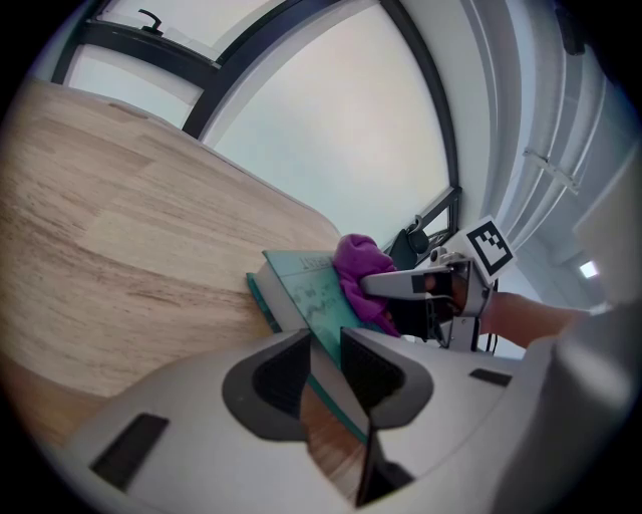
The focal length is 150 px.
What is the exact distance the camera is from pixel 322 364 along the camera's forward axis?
0.113 metres

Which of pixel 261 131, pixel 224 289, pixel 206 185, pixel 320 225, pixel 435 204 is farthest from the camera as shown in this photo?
pixel 435 204

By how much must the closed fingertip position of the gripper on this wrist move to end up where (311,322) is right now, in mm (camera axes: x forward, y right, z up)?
(10, -16, -1)

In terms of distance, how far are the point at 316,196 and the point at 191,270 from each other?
844mm

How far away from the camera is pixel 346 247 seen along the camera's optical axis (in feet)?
0.606

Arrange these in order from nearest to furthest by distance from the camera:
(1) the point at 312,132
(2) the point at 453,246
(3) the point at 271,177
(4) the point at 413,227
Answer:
(1) the point at 312,132 → (3) the point at 271,177 → (4) the point at 413,227 → (2) the point at 453,246

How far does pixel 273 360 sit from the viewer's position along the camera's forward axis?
0.069 m

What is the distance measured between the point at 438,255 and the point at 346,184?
80.3 cm

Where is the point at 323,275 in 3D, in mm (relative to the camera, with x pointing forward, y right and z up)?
(162, 3, -19)

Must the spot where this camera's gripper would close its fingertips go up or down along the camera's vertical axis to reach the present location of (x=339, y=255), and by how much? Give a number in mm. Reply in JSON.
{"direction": "up", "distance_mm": 56}

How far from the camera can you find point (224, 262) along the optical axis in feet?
0.411

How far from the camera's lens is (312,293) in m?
0.136

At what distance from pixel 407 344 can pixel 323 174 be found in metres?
0.857

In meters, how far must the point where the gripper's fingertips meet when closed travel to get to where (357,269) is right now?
0.087

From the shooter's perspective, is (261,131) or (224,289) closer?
(224,289)

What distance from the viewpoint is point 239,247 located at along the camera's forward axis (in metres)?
0.153

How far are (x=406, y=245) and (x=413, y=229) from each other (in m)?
0.104

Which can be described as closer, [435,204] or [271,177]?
[271,177]

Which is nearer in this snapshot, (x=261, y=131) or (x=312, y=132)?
(x=261, y=131)

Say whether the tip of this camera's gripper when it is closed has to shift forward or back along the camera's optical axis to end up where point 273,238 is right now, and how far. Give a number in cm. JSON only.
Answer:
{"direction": "forward", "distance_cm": 10.5}

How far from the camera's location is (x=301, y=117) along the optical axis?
0.525 metres

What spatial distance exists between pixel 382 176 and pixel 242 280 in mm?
1041

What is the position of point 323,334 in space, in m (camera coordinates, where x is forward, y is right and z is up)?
(0.117, 0.002, -0.064)

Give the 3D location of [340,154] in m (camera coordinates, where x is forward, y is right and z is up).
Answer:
(0.703, 0.103, 0.547)

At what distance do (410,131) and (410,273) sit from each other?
1.043 m

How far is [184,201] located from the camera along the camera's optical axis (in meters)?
0.129

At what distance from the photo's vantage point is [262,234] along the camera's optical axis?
0.201 metres
